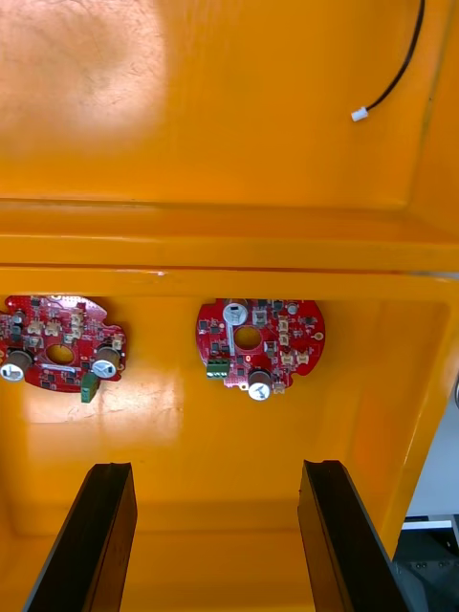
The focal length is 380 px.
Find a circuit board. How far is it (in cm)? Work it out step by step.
Location: (281, 338)
Opposite edges: (197, 344), (322, 346)
Apparent span = √((322 − 197)² + (346 − 344)²) = 125 px
Real span ≈ 8.9 cm
Distance = focal length × real span ÷ apparent span = 380 × 8.9 ÷ 125 = 27.1 cm
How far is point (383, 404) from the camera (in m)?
0.272
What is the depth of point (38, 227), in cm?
18.6
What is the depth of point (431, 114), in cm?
22.4
